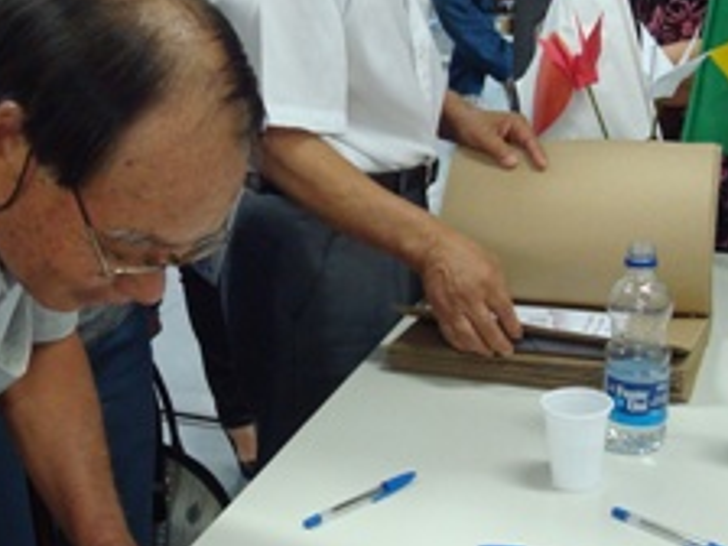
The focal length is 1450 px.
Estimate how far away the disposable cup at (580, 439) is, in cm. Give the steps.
Edge pixels: (576, 387), (576, 492)
True size ≈ 9.9 cm
Size in the image = 492 − 387 = 105 px
Distance = focal length × true size ÷ size in the image = 1450 × 9.9 ÷ 105 = 136.7 cm
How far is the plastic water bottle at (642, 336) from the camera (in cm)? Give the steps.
Edge pixels: (639, 242), (635, 454)
True size ≈ 21.8 cm
Size in the image = √((639 − 635)² + (454 − 242)²) = 212 px
Distance = focal length × true size ÷ size in the image = 1450 × 21.8 ÷ 212 = 149.1 cm
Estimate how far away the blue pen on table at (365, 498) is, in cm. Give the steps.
Edge pixels: (303, 528), (416, 474)
True size ≈ 11.9 cm
Size in the image = √((416 − 303)² + (528 − 474)²) = 125 px
Distance = focal length × true size ÷ size in the image = 1450 × 11.9 ÷ 125 = 138.0 cm
